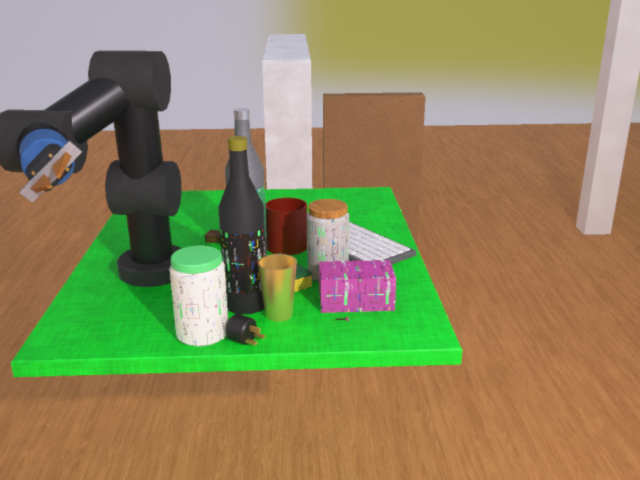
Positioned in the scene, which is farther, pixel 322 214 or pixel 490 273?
pixel 490 273

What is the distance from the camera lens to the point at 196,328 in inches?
41.22

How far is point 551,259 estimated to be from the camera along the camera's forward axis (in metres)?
3.216

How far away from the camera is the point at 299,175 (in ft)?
8.080

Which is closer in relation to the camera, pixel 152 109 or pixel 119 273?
pixel 152 109

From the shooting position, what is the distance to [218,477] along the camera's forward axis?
1.884 m

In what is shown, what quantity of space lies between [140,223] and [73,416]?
3.838 ft

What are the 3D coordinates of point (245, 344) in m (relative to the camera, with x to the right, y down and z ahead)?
(-0.118, 0.165, 1.064)

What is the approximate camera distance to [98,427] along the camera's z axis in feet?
6.846

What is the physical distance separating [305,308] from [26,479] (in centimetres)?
119.4

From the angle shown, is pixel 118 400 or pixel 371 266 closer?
pixel 371 266

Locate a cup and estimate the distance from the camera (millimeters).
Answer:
[278,285], 1104 millimeters

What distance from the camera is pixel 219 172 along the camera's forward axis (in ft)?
14.874

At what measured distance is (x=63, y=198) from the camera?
4.063m

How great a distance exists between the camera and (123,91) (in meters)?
1.124

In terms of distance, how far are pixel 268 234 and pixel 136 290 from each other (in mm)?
294

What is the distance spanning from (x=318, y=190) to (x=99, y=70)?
0.761m

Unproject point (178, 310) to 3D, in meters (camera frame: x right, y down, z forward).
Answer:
(-0.220, 0.110, 1.047)

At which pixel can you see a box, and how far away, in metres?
(357, 286), 1.148 metres
